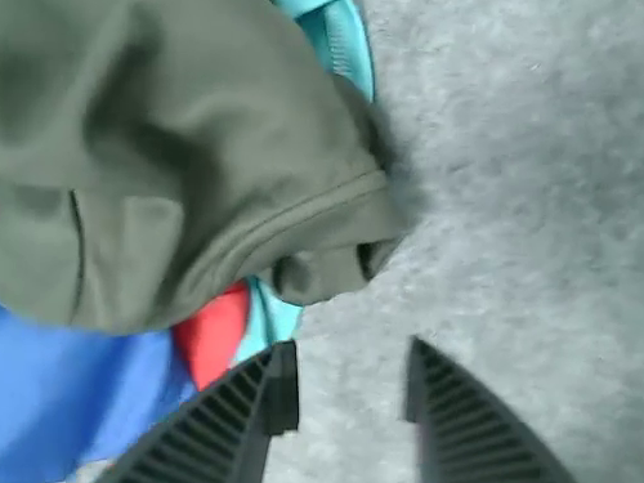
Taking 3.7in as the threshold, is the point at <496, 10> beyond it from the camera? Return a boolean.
True
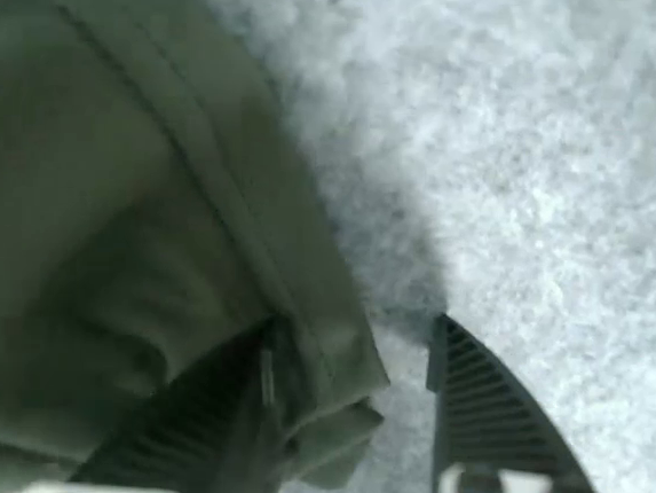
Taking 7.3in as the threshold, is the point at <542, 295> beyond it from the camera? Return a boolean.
False
